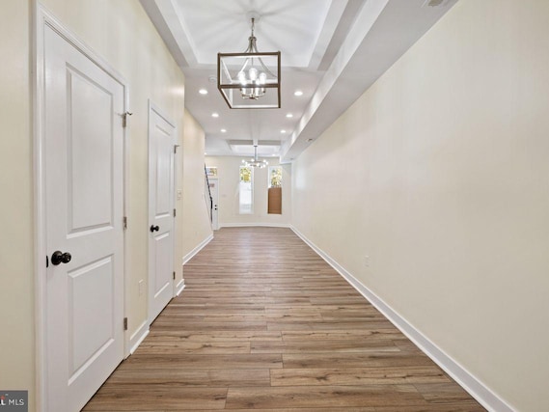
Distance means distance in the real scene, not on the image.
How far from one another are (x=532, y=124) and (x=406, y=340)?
6.13ft

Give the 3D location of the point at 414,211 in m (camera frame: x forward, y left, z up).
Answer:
(2.31, -1.28, -0.05)

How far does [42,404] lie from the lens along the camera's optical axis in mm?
1157

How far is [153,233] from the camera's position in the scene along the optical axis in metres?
2.42

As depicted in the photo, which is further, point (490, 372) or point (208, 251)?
point (208, 251)

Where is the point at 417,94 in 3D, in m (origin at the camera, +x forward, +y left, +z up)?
(2.26, -1.28, 1.00)

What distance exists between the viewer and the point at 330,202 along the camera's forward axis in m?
4.98

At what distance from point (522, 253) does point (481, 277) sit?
12.1 inches

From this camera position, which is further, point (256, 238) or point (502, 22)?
point (256, 238)

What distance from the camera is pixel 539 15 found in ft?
4.26

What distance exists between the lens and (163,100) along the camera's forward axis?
2.65 meters

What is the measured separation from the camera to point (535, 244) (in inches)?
51.6

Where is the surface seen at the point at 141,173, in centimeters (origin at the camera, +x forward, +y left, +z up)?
(217, 117, 29)

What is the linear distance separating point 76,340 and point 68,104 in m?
1.31

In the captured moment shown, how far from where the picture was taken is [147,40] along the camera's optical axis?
225 centimetres

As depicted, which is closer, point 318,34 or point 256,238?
point 318,34

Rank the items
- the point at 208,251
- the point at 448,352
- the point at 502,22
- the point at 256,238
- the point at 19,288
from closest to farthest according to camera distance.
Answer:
the point at 19,288
the point at 502,22
the point at 448,352
the point at 208,251
the point at 256,238

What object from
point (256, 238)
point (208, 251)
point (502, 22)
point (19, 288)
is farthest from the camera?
point (256, 238)

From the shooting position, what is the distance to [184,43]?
2707mm

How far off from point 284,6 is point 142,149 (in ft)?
6.43

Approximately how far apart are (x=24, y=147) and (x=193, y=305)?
226 centimetres

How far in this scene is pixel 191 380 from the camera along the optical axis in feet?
5.58

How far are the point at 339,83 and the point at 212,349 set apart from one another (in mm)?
3162
